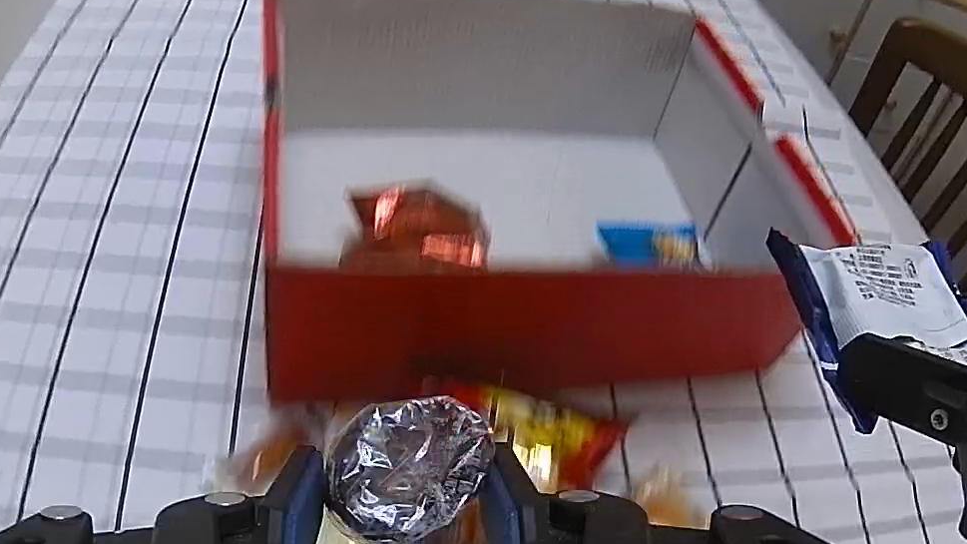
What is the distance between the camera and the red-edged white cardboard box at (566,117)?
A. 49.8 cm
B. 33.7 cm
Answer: A
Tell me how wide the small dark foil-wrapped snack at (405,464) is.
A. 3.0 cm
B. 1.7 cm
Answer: A
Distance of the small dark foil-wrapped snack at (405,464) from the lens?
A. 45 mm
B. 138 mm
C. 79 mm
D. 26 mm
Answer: B
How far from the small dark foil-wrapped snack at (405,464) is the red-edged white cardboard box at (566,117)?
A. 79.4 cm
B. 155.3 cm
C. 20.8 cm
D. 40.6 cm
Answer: D
